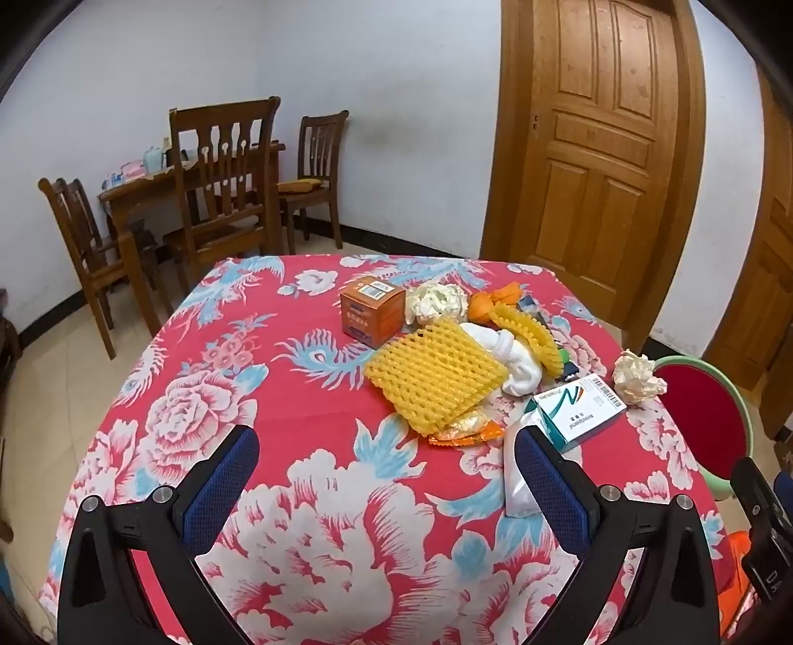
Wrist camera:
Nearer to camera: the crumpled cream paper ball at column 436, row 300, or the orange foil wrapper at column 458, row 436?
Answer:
the orange foil wrapper
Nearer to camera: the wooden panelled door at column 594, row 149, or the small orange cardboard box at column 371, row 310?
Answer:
the small orange cardboard box
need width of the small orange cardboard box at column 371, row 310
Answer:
roughly 6.0 centimetres
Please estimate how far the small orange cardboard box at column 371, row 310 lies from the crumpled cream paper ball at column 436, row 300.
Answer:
roughly 6.7 centimetres
